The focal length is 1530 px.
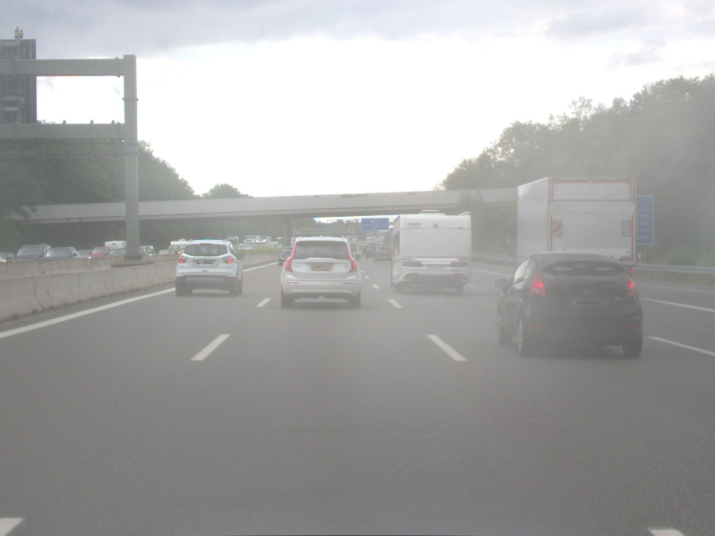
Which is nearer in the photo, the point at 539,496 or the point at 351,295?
the point at 539,496

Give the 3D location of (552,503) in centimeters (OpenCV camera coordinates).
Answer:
(117, 141, 924)

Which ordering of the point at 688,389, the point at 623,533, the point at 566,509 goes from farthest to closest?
the point at 688,389 → the point at 566,509 → the point at 623,533

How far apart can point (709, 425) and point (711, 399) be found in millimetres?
1788

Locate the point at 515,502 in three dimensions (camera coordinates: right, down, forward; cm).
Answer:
(95, 140, 923)

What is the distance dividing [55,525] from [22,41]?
63.9 metres

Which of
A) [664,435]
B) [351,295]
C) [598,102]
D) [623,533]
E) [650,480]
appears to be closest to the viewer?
[623,533]

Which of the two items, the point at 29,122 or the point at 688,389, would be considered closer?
the point at 688,389

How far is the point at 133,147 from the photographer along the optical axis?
230 ft

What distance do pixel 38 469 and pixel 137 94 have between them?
59792mm

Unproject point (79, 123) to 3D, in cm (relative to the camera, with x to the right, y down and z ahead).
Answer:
(-1253, -648, 6890)

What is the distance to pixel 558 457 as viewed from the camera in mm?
11225

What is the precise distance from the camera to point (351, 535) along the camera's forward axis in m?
8.03

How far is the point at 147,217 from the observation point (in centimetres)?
6880

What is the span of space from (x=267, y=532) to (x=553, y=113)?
35127mm

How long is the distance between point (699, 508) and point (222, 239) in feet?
116

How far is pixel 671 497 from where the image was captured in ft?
30.8

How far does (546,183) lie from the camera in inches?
1682

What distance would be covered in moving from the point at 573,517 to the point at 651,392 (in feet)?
25.2

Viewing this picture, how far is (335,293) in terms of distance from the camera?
115 ft

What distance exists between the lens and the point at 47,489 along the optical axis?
9511 mm

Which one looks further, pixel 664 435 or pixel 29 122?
pixel 29 122

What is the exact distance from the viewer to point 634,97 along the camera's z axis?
42273 mm
